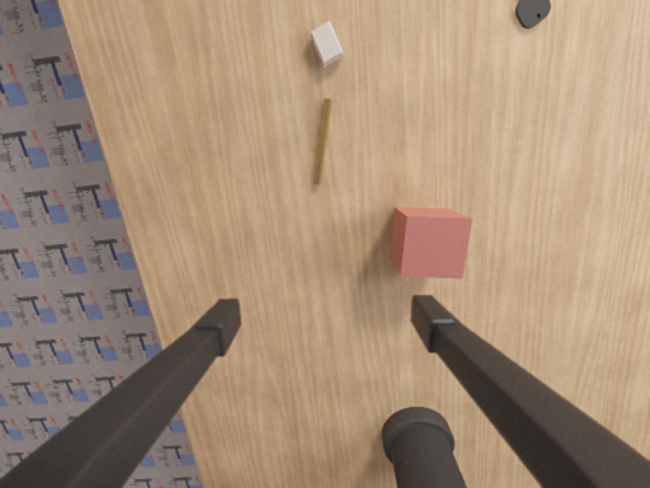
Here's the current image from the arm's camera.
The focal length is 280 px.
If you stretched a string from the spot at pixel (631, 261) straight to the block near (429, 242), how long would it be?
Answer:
24.2 centimetres
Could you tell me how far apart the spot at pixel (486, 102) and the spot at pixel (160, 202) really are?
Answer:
34.5 centimetres
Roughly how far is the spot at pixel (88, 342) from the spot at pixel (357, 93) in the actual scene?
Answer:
175.9 centimetres
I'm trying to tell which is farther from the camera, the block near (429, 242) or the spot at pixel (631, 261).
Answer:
the spot at pixel (631, 261)
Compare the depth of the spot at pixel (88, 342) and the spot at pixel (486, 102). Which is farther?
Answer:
the spot at pixel (88, 342)
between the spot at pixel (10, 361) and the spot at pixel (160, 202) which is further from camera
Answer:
the spot at pixel (10, 361)
